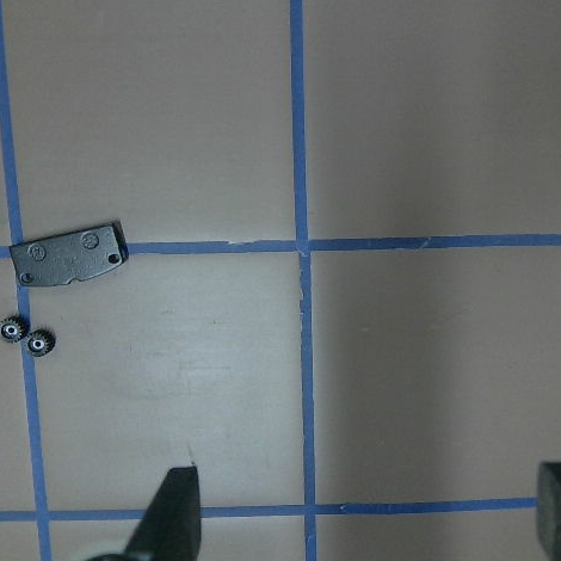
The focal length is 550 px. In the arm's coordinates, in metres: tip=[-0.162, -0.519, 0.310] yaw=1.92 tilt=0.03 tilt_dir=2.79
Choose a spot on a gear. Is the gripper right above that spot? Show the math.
Gear: at (12, 327)
Spot straight below the gripper: (332, 310)
Error right in the image ≈ -0.271 m
Error up in the image ≈ -0.007 m
Image right, in the arm's axes = (cos(yaw), sin(yaw)) = (cos(1.92), sin(1.92)) = (-0.342, 0.940)
Image up, in the arm's axes = (-sin(yaw), cos(yaw)) = (-0.940, -0.342)
Move = error right × image right + error up × image up = -0.271 × (-0.342, 0.940) + (-0.007) × (-0.940, -0.342) = (0.099, -0.252) m
Goal = tip + move = (-0.162, -0.519) + (0.099, -0.252) = (-0.063, -0.771) m
Length of the move = √(0.099² + (-0.252)²) = 0.271 m
Lined up (within 0.02 m)? 0.271 ≥ 0.02, so no
